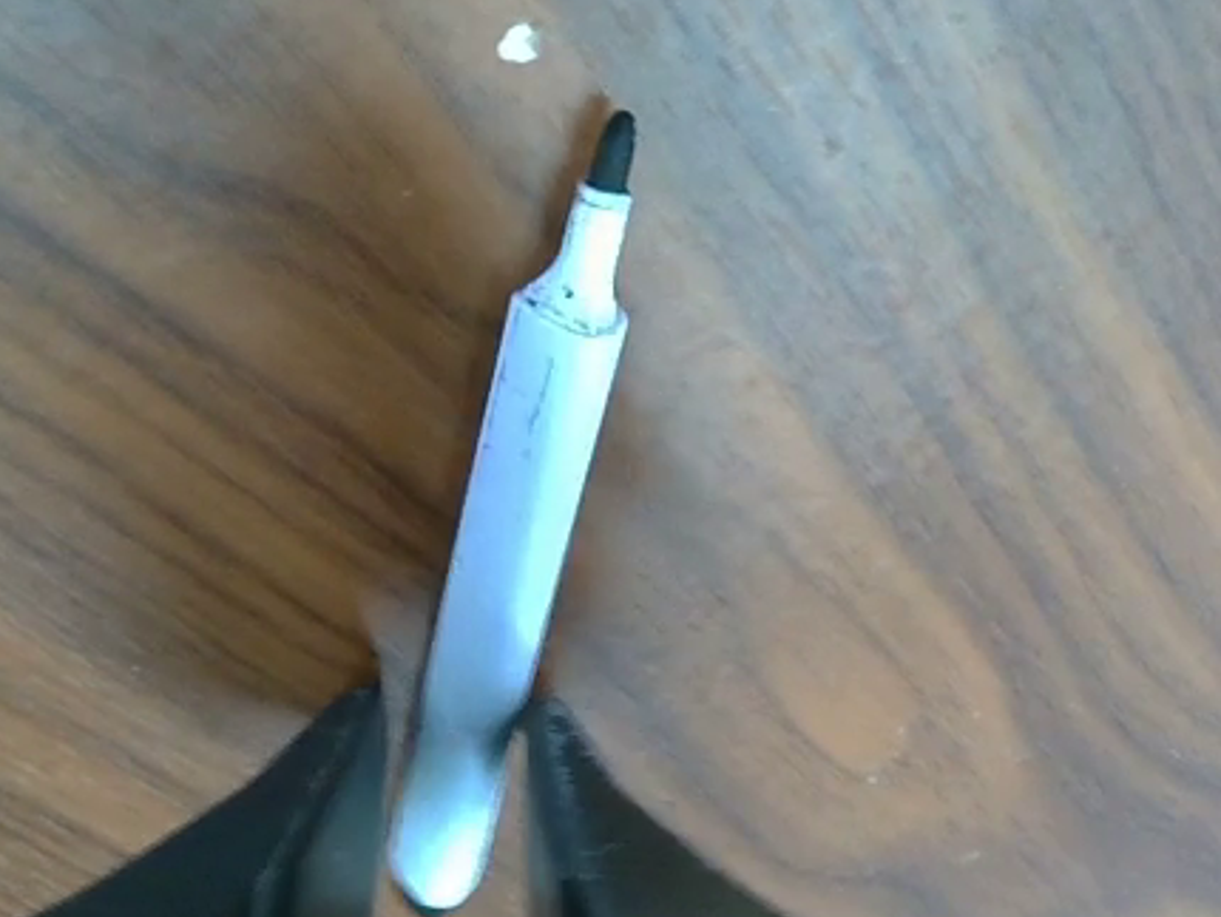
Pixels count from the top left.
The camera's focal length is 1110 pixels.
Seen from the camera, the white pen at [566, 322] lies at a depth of 12 centimetres.
